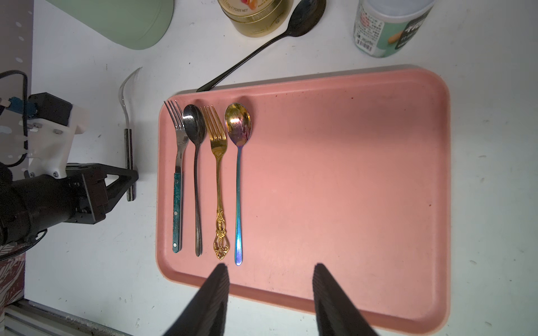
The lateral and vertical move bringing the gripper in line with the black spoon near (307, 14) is 4.4 cm right and 14.1 cm up.
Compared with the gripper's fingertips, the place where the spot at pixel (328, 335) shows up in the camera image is lower.
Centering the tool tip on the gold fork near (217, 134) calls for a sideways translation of 7.8 cm left.
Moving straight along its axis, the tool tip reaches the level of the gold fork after 20.3 cm.
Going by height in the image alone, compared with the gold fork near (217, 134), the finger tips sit lower.
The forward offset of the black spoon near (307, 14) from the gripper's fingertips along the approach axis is 22.8 cm.
